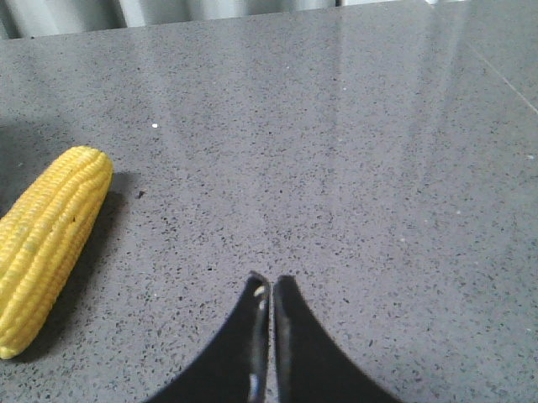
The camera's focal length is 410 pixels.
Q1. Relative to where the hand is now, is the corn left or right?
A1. left

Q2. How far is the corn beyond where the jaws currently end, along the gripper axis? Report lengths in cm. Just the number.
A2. 12.7

